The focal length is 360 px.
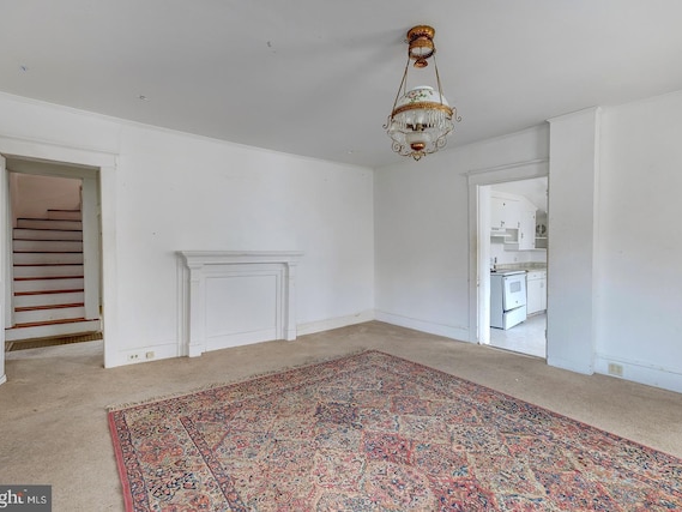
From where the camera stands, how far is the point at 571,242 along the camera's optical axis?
349 cm

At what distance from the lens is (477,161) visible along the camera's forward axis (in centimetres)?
441

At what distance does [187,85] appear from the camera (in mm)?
2911

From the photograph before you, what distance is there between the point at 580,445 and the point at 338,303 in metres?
3.73

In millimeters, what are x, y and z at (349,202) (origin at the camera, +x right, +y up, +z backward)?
(140, 858, -5666)

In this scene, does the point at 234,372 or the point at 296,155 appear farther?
the point at 296,155

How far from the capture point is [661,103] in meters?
2.99

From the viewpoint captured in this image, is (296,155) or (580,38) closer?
(580,38)

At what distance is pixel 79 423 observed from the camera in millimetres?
2540

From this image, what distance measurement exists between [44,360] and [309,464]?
11.7 feet

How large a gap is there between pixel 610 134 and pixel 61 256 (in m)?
7.77

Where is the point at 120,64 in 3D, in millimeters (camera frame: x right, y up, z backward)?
(-1567, 1366, -2592)

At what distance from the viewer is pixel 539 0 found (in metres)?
1.87

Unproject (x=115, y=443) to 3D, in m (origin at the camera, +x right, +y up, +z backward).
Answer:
(-1.41, -1.17, -2.28)

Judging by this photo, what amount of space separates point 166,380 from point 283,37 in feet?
9.90

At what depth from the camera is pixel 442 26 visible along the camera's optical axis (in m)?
2.09

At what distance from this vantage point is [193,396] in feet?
9.77

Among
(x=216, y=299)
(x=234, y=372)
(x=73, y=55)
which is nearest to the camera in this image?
(x=73, y=55)

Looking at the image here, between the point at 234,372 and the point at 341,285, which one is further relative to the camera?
the point at 341,285

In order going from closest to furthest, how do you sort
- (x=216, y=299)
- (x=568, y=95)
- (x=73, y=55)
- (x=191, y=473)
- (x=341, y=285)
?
(x=191, y=473)
(x=73, y=55)
(x=568, y=95)
(x=216, y=299)
(x=341, y=285)

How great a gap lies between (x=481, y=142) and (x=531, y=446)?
11.2 feet

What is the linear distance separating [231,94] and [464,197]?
3.02 meters

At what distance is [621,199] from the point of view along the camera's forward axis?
3.24 meters
